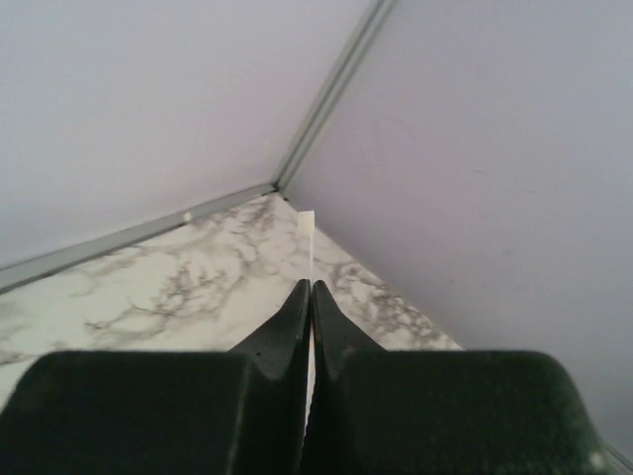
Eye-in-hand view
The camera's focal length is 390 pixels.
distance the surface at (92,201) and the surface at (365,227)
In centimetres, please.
About 52.1 cm

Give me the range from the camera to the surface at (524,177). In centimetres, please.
About 66.4 cm

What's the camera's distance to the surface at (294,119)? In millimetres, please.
About 746 mm

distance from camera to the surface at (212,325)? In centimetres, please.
About 47.1 cm

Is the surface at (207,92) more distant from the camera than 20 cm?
Yes

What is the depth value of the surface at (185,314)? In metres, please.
About 0.463 m

